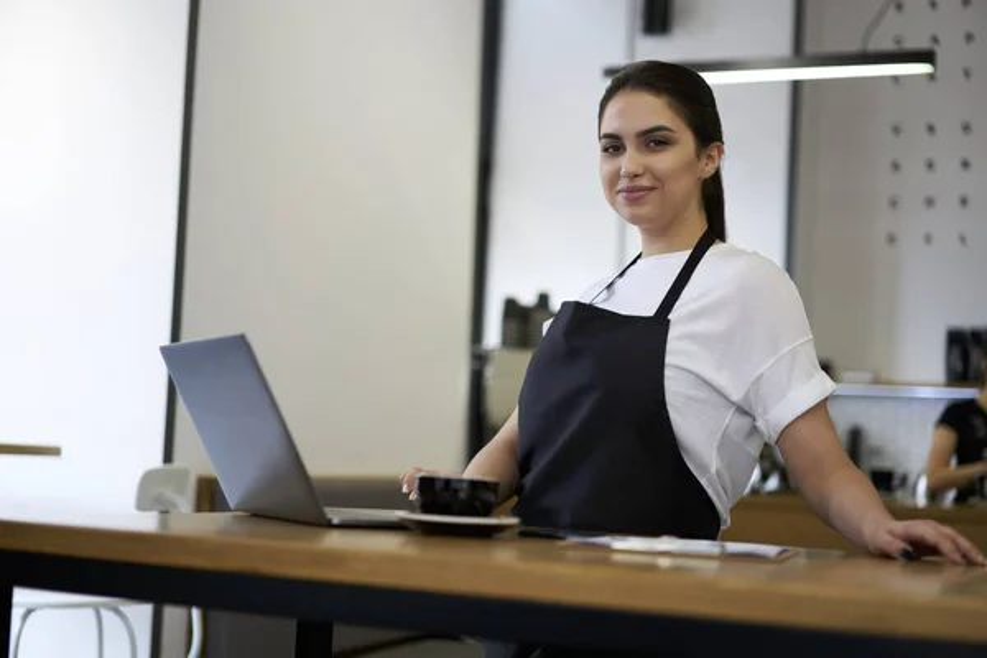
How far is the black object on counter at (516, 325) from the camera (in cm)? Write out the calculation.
Edges: (514, 298), (510, 347)
True size: about 22.9 cm
Size in the image = sqrt((514 - 510)^2 + (347 - 298)^2) = 49 px
Focal length: about 1350 px
Depth = focal length * true size / size in the image = 1350 * 22.9 / 49 = 630.9 cm
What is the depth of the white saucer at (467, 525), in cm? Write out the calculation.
Edges: (401, 522), (518, 526)
True size: about 12.5 cm
Size in the image = sqrt((518 - 401)^2 + (526 - 522)^2) = 117 px
Depth = focal length * true size / size in the image = 1350 * 12.5 / 117 = 144.2 cm
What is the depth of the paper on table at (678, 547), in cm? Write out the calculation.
Edges: (565, 539), (789, 553)
True size: about 22.0 cm
Size in the image = sqrt((789 - 565)^2 + (553 - 539)^2) = 224 px
Depth = focal length * true size / size in the image = 1350 * 22.0 / 224 = 132.6 cm
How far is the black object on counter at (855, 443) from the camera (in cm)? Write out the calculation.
Edges: (857, 424), (855, 464)
True size: about 20.6 cm
Size in the image = sqrt((857 - 855)^2 + (464 - 424)^2) = 40 px
Depth = focal length * true size / size in the image = 1350 * 20.6 / 40 = 695.3 cm
